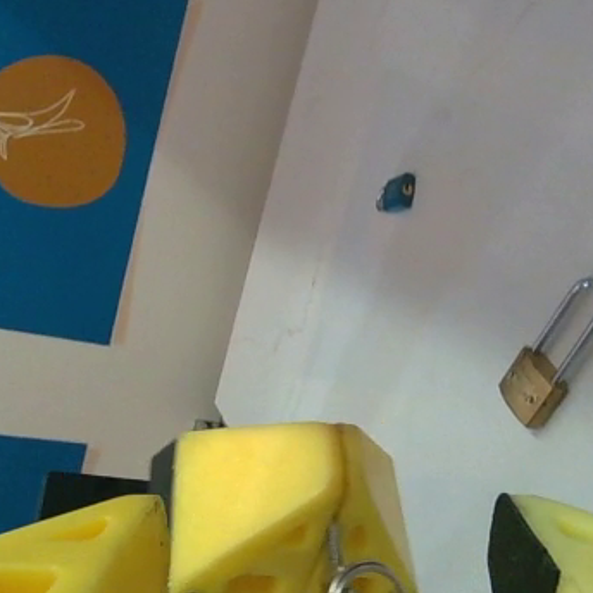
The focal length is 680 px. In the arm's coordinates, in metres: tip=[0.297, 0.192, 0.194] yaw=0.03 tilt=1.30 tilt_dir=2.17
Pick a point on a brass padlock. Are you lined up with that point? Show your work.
Brass padlock: at (550, 366)
Where the gripper would land, going straight down: right of the image
Error right in the image ≈ -0.129 m
Error up in the image ≈ 0.100 m
Image right, in the arm's axes = (cos(yaw), sin(yaw)) = (cos(0.03), sin(0.03)) = (1.000, 0.030)
Image up, in the arm's axes = (-sin(yaw), cos(yaw)) = (-0.030, 1.000)
Move = error right * image right + error up * image up = -0.129 * (1.000, 0.030) + 0.100 * (-0.030, 1.000) = (-0.132, 0.096) m
Goal = tip + move = (0.297, 0.192) + (-0.132, 0.096) = (0.165, 0.288) m
Length of the move = sqrt((-0.132)^2 + 0.096^2) = 0.163 m
Lined up (within 0.02 m)? 0.163 >= 0.02, so no
